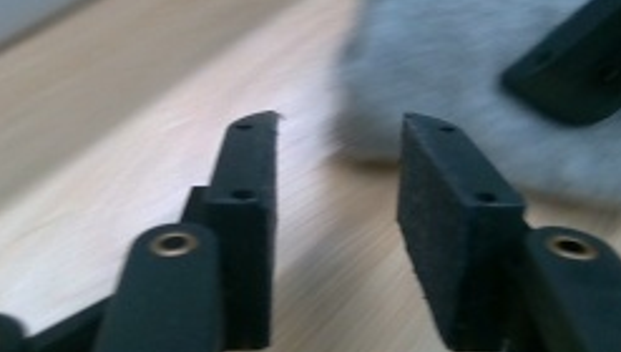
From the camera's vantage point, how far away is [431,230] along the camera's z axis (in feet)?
0.282

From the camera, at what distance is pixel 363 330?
119 mm

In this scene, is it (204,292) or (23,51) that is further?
(23,51)

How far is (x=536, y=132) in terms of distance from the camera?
132mm

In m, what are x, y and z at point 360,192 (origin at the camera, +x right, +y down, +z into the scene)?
(0.012, 0.004, 0.136)

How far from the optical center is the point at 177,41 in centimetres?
15.7

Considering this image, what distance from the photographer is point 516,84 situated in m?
0.128

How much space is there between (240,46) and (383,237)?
0.070 meters

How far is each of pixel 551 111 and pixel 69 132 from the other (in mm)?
120

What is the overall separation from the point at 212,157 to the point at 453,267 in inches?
3.05

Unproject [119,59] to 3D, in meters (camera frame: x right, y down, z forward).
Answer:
(-0.055, -0.033, 0.152)

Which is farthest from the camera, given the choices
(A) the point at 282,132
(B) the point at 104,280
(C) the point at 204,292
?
(A) the point at 282,132

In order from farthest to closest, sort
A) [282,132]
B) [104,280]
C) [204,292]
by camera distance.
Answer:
[282,132]
[104,280]
[204,292]

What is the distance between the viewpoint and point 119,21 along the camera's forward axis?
0.159m

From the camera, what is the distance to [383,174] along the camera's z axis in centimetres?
14.0

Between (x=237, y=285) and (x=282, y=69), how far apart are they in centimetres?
9.3

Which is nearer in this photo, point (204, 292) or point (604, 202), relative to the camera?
point (204, 292)

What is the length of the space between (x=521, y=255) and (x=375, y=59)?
7.0cm

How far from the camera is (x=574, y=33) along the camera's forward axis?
0.394 ft

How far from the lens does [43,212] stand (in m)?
0.126

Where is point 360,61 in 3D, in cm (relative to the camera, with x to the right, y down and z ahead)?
(1.2, -2.8, 13.0)

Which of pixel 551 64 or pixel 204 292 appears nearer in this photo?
pixel 204 292
